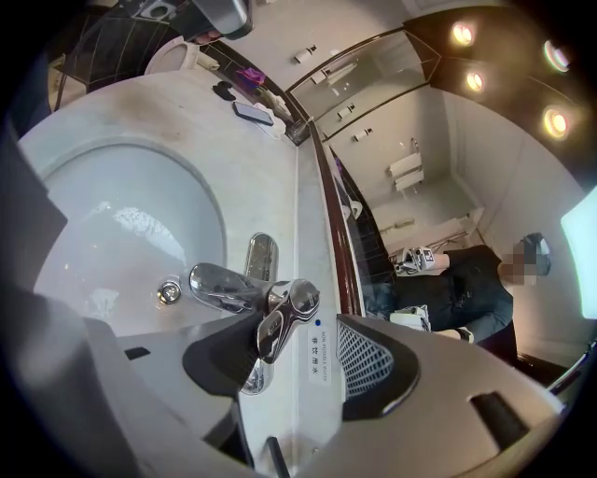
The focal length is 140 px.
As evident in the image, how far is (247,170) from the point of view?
12.36 inches

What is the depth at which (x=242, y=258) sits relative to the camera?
8.87 inches

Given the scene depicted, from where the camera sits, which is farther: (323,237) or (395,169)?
(395,169)

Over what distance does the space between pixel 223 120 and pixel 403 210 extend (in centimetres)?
187.5

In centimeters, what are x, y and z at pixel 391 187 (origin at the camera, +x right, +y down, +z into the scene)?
(105.9, -60.6, 141.1)

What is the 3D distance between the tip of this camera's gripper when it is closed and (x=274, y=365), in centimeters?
17.1

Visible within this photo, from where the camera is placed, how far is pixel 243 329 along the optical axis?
0.08 metres

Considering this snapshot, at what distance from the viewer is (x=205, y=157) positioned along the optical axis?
0.23 meters

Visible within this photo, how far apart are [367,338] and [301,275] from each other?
230 mm

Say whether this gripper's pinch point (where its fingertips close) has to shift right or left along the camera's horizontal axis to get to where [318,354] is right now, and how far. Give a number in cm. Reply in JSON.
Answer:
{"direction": "right", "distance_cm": 3.8}

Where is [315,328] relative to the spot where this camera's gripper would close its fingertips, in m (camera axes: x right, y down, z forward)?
(0.034, 0.101, 0.114)

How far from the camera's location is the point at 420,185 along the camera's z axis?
4.472 ft

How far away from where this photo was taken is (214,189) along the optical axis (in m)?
0.23

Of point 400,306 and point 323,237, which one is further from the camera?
point 400,306

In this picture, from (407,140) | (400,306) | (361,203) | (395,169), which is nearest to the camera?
(400,306)

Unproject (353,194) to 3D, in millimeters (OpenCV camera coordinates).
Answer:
(620, -523, 1544)

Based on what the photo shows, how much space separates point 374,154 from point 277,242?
1.40 metres

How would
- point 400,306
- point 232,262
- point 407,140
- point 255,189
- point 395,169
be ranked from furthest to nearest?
1. point 395,169
2. point 407,140
3. point 400,306
4. point 255,189
5. point 232,262

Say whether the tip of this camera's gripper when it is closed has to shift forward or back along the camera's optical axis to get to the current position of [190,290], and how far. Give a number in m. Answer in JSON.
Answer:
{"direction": "back", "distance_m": 0.026}

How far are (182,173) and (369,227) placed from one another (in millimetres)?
1881

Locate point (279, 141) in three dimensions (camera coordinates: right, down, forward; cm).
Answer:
(-8.7, -41.4, 52.1)

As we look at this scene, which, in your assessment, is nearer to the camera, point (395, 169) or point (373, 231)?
point (395, 169)

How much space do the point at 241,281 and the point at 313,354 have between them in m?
0.19

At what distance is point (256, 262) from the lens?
0.24 metres

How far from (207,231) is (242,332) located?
19.5 centimetres

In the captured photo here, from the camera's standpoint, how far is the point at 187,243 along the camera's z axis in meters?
0.18

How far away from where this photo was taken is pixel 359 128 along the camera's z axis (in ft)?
3.17
